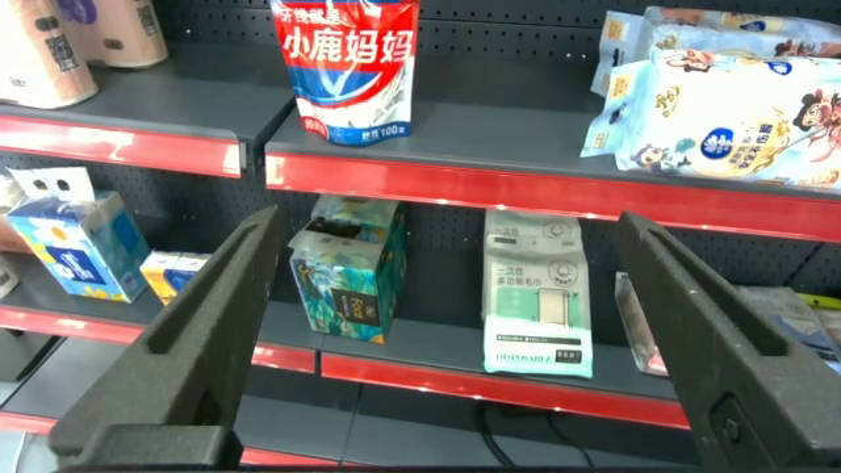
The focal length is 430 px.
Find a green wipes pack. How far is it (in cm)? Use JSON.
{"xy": [535, 297], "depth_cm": 69.3}
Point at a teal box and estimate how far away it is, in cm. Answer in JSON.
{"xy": [86, 241], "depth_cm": 66.0}
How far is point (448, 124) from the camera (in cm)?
49.5
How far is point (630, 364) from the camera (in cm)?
70.3
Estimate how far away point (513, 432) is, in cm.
94.6
